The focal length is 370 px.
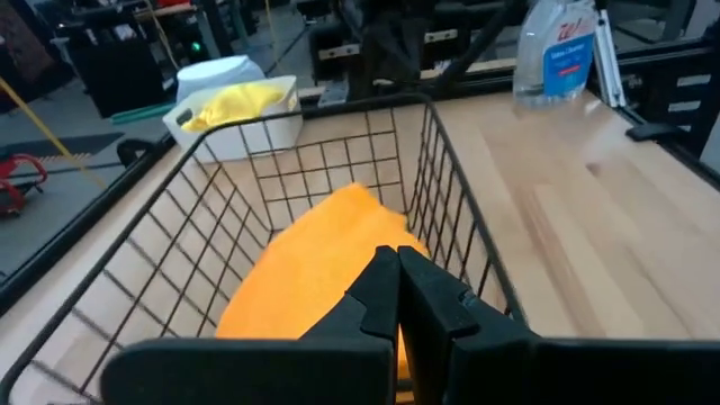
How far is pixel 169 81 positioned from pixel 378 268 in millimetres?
5159

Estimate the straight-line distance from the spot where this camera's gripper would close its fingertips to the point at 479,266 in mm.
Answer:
239

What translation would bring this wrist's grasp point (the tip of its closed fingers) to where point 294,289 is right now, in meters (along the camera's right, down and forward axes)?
(-0.057, 0.037, 0.138)

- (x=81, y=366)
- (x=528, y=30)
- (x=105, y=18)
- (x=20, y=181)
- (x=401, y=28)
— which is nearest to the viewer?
(x=81, y=366)

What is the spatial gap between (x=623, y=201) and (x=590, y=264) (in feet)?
0.336

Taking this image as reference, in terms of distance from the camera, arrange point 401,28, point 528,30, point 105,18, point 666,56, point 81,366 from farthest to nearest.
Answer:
point 105,18 → point 666,56 → point 528,30 → point 401,28 → point 81,366

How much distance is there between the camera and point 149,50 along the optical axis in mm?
3978

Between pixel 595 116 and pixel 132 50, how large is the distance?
4742mm

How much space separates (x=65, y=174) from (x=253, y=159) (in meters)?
3.413

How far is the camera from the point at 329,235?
28.8cm

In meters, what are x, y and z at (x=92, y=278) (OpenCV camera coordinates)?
(-0.154, 0.041, 0.205)

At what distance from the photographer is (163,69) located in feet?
14.704

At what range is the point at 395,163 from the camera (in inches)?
19.51

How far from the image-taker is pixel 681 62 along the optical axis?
1.902ft

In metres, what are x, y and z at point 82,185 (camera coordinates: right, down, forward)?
(-2.201, -0.169, 2.834)

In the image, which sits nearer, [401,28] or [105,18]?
[401,28]

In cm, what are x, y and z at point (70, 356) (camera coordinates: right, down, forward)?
(-26.2, 13.4, 32.3)

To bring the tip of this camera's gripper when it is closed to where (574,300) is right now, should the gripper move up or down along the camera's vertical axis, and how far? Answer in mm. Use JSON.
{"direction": "down", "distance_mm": 55}

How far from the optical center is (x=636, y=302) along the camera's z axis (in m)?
0.272

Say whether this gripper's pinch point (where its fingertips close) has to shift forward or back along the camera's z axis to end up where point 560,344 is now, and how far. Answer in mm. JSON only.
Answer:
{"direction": "back", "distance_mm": 74}

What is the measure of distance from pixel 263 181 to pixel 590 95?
20.36 inches

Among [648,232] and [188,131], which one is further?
[188,131]

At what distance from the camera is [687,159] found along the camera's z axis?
0.397 meters

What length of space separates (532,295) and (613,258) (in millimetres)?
83

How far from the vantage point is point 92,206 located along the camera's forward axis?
516 mm

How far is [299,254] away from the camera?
0.913 feet

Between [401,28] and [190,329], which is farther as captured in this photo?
[401,28]
